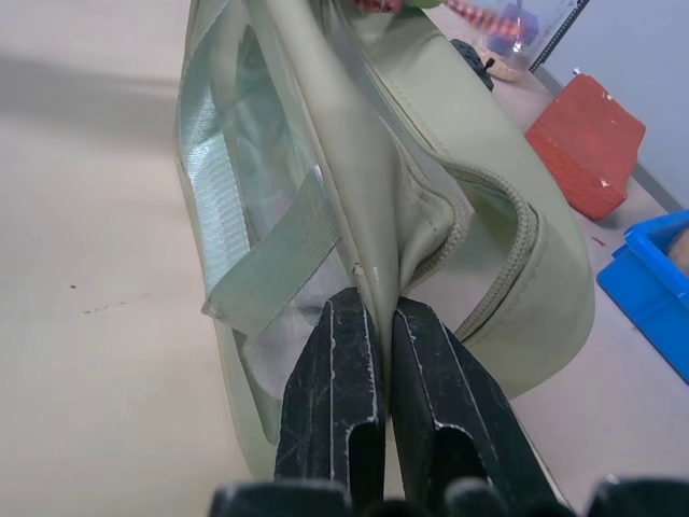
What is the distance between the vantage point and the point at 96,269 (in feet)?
0.74

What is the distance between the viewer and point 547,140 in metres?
0.44

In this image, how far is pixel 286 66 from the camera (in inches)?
4.69

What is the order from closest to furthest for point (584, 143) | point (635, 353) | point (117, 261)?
1. point (117, 261)
2. point (635, 353)
3. point (584, 143)

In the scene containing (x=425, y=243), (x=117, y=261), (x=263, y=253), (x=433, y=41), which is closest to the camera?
(x=425, y=243)

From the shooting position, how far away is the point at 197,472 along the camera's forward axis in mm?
186

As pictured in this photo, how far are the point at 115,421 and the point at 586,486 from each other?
0.26 m

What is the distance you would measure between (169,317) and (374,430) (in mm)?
192

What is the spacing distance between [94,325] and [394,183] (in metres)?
0.18

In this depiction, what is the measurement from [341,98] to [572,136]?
45.1 centimetres

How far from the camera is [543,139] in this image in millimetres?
439

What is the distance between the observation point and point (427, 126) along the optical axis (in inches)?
5.77

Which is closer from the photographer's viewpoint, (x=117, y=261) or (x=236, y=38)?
(x=236, y=38)

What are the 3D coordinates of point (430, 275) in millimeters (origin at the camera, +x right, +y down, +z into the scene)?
(20, 3, 95)

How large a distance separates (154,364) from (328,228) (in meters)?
0.15

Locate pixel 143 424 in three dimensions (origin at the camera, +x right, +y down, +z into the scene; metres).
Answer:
(-0.089, 0.074, 0.190)

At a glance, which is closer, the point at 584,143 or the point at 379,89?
the point at 379,89

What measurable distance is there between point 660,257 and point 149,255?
0.37 metres

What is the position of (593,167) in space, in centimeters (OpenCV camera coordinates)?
(26.1, -9.7, 43.9)

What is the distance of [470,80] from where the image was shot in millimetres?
157

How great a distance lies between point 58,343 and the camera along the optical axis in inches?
7.80

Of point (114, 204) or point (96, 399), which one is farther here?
point (114, 204)

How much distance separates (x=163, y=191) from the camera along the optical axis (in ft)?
0.89
